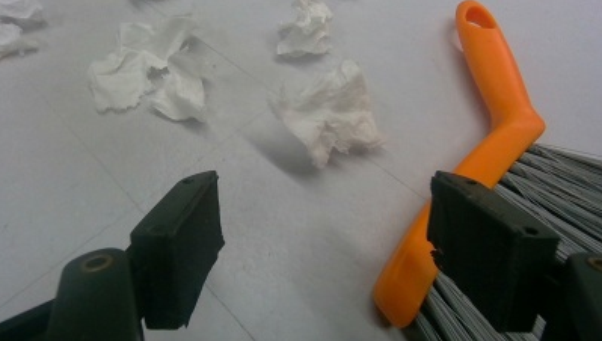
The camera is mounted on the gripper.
1. Distance of pixel (213, 213) from the lens? (in centimetres) Reply in plain English.
The camera sees pixel (213, 213) at a depth of 9.1 centimeters.
2. Is it the case that pixel (552, 192) lies farther from the camera than pixel (435, 49)?
nope
3. What distance is pixel (421, 224) from the camera at? (in centimetres) Reply in plain English.
Along the camera's viewing axis, pixel (421, 224) is 13.1 centimeters out.
